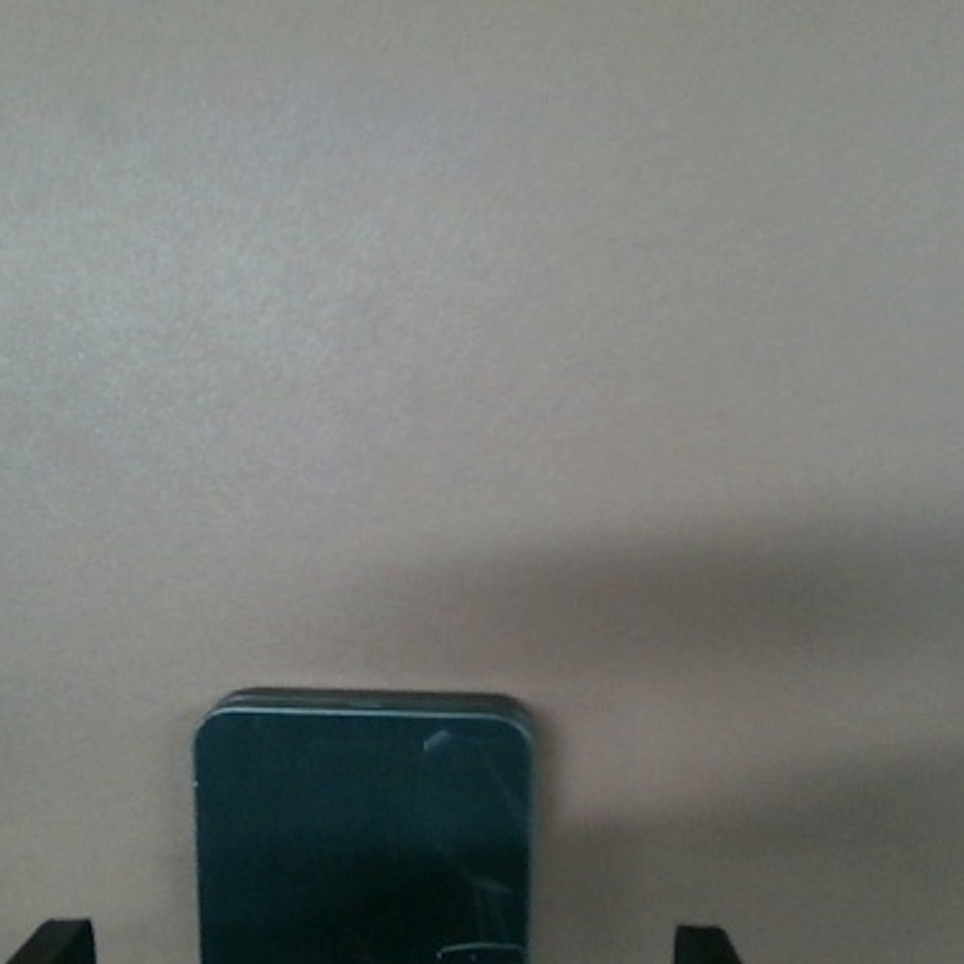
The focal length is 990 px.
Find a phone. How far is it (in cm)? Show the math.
Pixel: (364, 818)
Edge pixels: (199, 877), (528, 884)
Span in the image = sqrt((528 - 199)^2 + (884 - 877)^2) = 329 px
Actual span ≈ 7.0 cm
Depth = focal length * actual span / span in the image = 990 * 7.0 / 329 = 21.1 cm
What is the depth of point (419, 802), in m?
0.21
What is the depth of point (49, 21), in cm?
20.1
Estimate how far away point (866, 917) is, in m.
0.22
